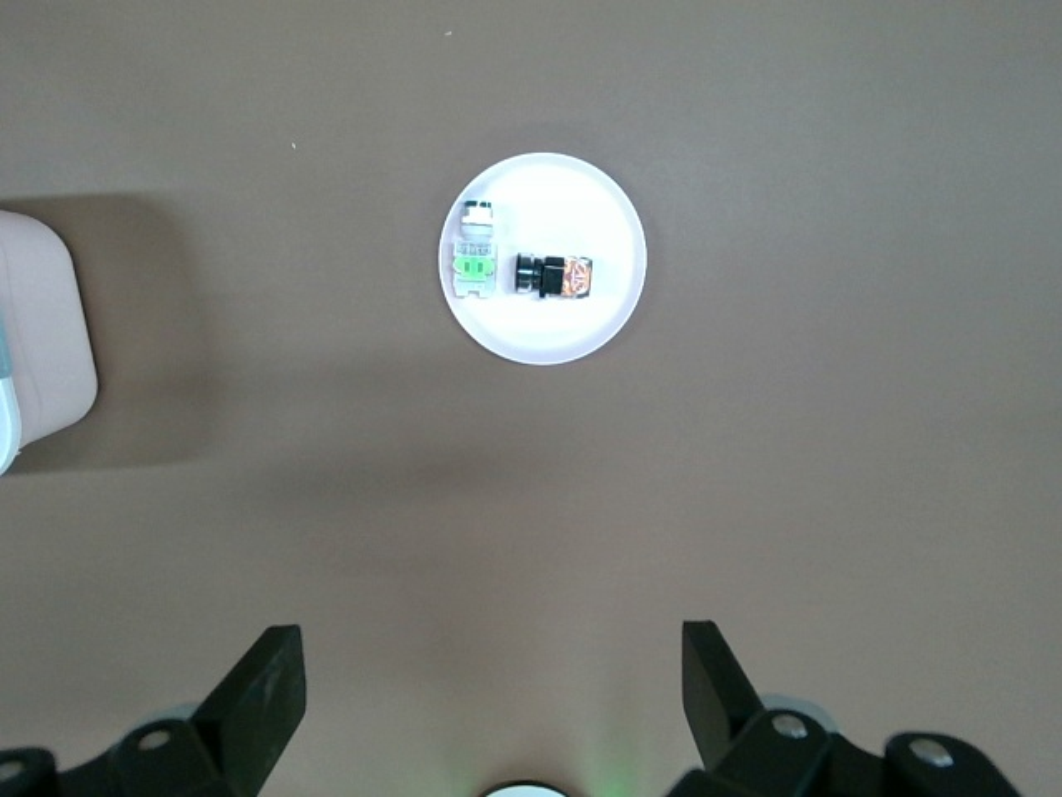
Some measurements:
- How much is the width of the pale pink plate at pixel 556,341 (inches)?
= 7.3
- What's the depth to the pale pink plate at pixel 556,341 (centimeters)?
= 59.5
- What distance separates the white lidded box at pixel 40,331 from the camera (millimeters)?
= 523
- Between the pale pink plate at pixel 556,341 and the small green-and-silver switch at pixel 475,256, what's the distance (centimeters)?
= 10.7
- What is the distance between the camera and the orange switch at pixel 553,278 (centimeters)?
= 56.4
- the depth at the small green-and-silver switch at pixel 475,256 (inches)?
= 22.0
